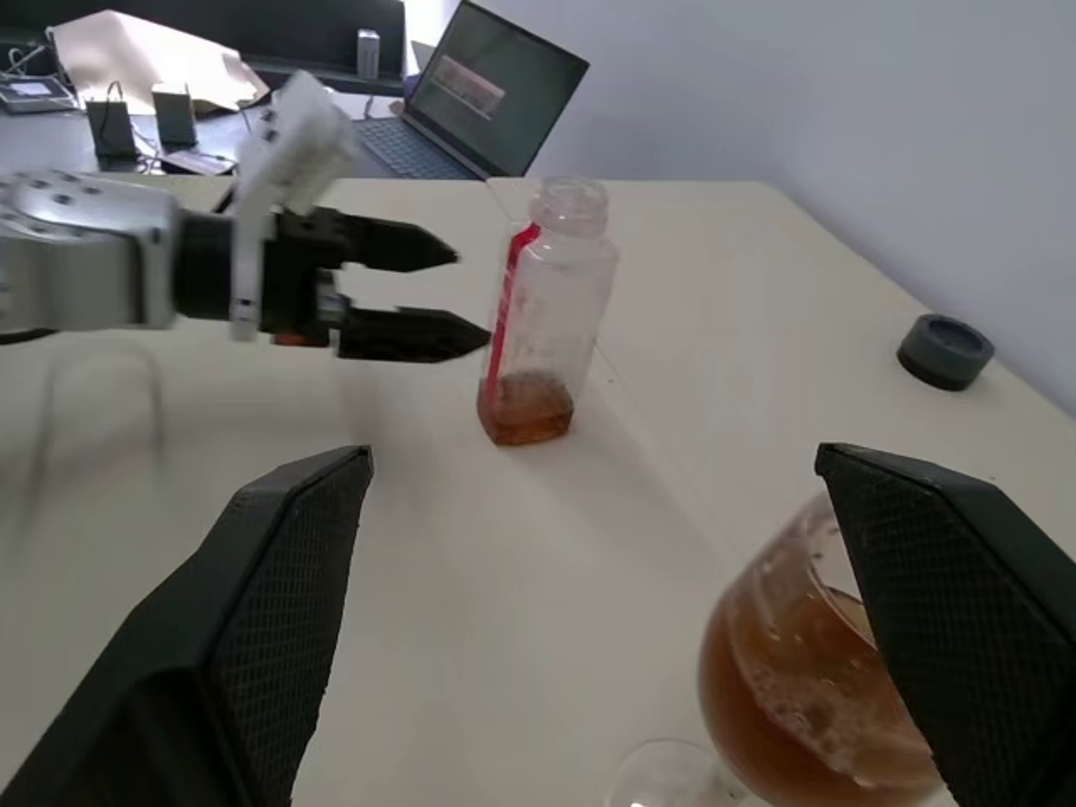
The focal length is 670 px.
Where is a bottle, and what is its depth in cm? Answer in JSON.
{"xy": [562, 256], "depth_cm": 32.6}
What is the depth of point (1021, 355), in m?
0.588
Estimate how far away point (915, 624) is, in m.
0.078
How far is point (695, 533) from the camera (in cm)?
37.2
